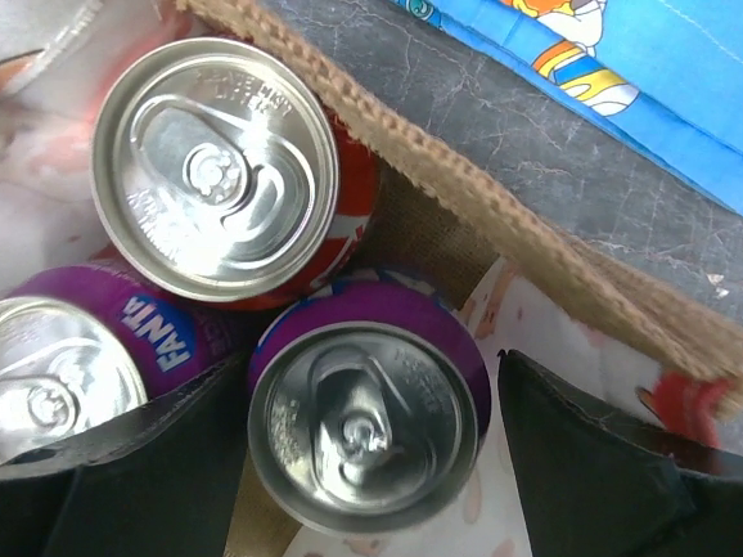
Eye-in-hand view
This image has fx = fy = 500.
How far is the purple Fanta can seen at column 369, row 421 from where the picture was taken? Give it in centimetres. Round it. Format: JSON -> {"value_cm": 11}
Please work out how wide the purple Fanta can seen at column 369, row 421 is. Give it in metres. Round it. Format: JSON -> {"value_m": 0.06}
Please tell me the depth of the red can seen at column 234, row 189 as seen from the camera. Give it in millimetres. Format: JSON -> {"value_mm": 104}
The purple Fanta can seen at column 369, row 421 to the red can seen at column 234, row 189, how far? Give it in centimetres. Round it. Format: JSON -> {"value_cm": 6}
